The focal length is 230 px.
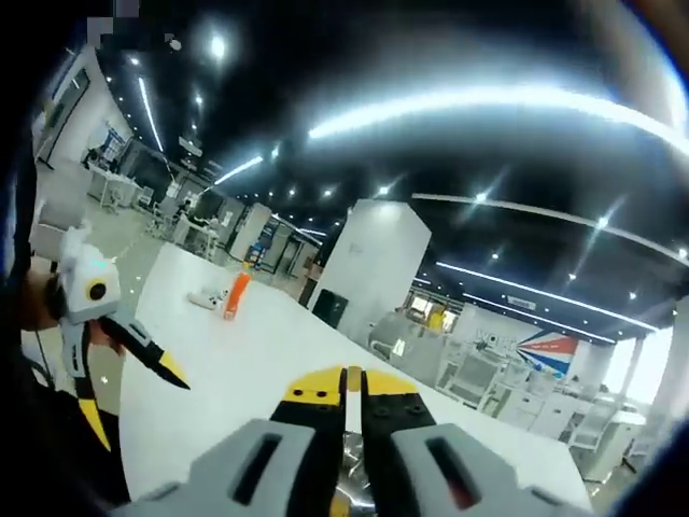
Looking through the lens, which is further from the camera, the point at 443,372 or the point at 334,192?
the point at 334,192

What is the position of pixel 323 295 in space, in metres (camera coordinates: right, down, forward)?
(-0.448, 0.508, 3.224)

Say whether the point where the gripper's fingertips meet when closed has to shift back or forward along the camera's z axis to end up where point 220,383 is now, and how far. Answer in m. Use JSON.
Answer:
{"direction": "forward", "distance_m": 0.250}

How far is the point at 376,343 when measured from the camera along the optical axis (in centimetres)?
233.9

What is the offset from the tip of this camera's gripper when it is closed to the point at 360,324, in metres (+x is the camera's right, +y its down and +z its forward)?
(0.064, 0.836, 2.934)

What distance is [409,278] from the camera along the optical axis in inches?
153.91

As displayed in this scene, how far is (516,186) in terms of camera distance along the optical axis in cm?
219.6

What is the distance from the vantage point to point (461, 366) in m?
2.051

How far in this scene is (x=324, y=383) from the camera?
9.0 centimetres

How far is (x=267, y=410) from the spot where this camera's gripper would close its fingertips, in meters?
0.418

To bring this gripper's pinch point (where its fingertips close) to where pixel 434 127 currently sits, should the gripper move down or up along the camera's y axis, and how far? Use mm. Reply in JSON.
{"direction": "up", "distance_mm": 1526}

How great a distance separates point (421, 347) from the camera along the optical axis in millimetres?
2199

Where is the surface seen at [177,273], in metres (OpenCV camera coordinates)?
(-0.879, 0.063, 0.870)

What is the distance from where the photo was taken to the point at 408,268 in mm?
3816

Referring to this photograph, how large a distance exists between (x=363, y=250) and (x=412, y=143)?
5.729ft

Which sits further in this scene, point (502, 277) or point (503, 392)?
point (502, 277)

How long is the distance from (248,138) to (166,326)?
4524 millimetres

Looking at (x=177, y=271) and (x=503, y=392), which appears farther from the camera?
(x=503, y=392)

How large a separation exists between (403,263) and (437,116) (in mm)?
2341

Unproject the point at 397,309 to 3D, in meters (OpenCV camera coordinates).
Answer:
(0.566, 0.646, 2.897)

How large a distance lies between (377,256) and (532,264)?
3.147 metres

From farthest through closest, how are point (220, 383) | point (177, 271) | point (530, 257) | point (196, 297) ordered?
point (530, 257), point (177, 271), point (196, 297), point (220, 383)

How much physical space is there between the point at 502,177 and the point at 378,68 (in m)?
1.882

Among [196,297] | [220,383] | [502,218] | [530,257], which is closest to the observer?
[220,383]

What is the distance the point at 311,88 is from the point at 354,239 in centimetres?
239.9

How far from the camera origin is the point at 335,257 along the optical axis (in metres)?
3.768

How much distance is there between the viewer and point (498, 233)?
3262 millimetres
